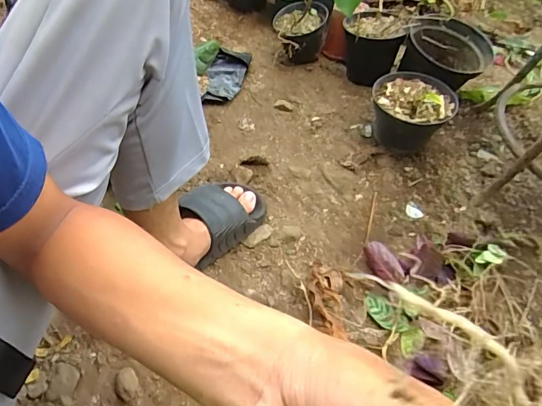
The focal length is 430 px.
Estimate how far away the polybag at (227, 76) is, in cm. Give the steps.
Opposite edges: (232, 50), (216, 104)
Actual size ~ 12.9 cm
Size in the image = sqrt((232 - 216)**2 + (104 - 50)**2) = 56 px
Depth = focal length * actual size / size in the image = 430 * 12.9 / 56 = 99.1 cm
